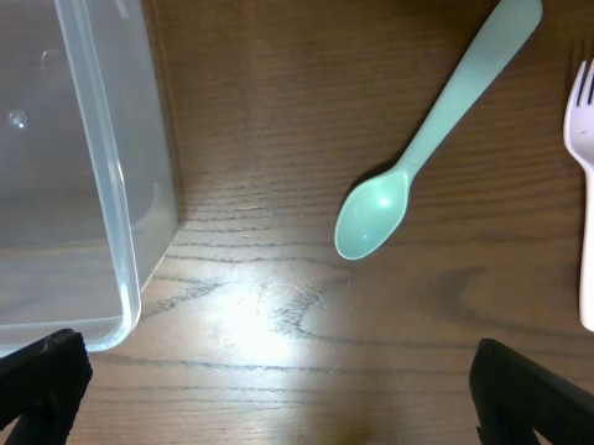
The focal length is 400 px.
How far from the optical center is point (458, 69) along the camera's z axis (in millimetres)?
210

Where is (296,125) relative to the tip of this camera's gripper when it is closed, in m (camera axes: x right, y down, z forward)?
(0.005, -0.088, 0.129)

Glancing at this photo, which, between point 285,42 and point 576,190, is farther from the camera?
point 576,190

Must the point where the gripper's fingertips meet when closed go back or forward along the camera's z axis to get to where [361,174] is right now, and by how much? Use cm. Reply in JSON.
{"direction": "forward", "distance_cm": 13.6}

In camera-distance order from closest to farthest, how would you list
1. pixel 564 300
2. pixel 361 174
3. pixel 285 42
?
1. pixel 285 42
2. pixel 361 174
3. pixel 564 300

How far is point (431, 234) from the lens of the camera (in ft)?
0.792

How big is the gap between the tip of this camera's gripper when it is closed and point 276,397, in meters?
0.204

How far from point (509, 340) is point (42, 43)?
0.328m

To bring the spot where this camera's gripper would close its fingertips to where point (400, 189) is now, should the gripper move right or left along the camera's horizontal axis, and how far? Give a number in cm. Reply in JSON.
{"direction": "right", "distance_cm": 6.3}

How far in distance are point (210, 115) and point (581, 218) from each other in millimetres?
218

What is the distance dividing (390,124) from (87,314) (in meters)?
0.226

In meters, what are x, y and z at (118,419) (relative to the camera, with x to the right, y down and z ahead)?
(-0.132, 0.146, 0.288)

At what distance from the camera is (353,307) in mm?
257

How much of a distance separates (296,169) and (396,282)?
93 millimetres

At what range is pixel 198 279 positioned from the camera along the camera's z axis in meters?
0.253

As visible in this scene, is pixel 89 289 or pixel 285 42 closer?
pixel 285 42

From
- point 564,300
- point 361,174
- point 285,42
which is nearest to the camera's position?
point 285,42

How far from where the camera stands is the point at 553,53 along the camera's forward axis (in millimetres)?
211

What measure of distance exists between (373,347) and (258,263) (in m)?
0.094

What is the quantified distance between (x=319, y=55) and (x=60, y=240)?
0.192m

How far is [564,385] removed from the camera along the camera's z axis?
2.89 inches

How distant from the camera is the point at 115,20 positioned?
0.663 feet

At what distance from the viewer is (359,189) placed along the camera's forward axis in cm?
22.8

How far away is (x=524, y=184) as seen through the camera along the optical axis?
232mm

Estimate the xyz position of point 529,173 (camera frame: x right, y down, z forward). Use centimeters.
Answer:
(12.9, -2.7, 23.0)

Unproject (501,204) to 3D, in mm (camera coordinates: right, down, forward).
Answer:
(117, -10, 235)
